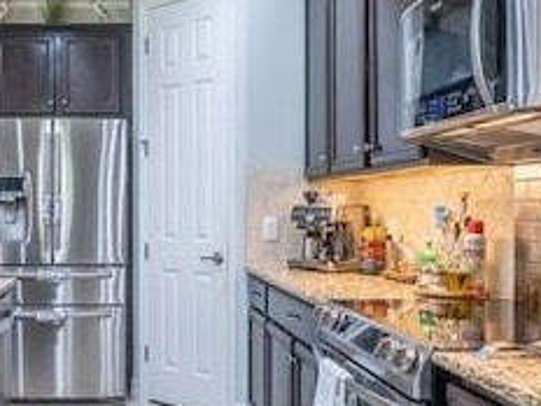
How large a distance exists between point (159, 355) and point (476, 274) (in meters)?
2.38

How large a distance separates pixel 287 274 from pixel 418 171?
756 millimetres

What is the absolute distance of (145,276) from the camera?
14.9 ft

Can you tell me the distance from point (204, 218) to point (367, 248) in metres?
1.03

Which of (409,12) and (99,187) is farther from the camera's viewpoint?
(99,187)

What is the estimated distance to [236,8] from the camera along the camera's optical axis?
4165 millimetres

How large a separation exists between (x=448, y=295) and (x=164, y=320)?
229cm

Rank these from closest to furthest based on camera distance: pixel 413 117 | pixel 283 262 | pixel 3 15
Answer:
pixel 413 117 → pixel 283 262 → pixel 3 15

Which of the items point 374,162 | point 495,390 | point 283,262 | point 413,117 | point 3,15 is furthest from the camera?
point 3,15

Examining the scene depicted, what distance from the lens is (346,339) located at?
87.9 inches

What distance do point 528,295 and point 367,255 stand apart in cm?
120

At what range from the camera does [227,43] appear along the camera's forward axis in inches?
165

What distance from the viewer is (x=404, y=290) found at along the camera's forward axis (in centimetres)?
289

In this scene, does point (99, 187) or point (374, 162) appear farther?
point (99, 187)

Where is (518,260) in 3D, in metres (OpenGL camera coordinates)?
(0.79, -0.19, -2.59)

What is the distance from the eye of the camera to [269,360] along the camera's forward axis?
11.4ft

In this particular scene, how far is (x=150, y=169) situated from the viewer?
4.53 m

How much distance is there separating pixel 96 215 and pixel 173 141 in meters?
0.68

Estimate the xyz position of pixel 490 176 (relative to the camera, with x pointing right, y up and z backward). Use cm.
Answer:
(76, 9, -281)

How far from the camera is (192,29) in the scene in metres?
4.35

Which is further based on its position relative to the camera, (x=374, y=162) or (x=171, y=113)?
(x=171, y=113)

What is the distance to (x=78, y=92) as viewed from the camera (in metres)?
4.78

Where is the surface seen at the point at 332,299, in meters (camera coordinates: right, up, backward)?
(0.19, -0.32, -2.53)
